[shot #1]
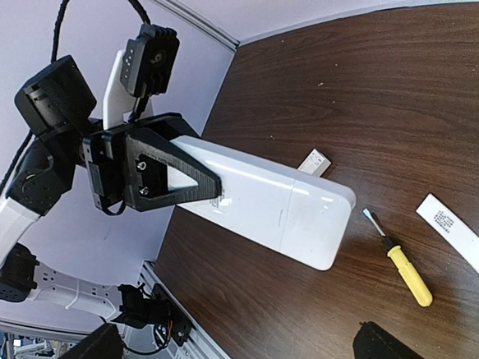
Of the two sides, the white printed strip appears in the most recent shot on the right.
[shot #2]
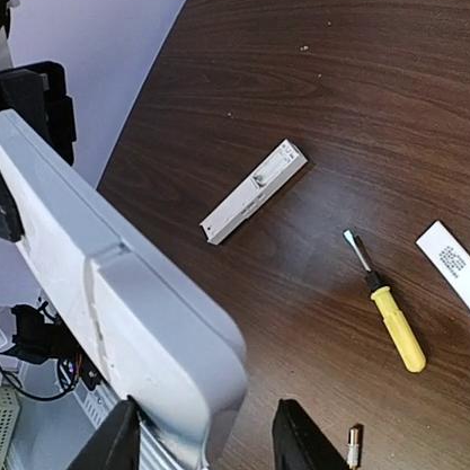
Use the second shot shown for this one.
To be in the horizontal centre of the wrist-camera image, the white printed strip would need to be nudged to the left.
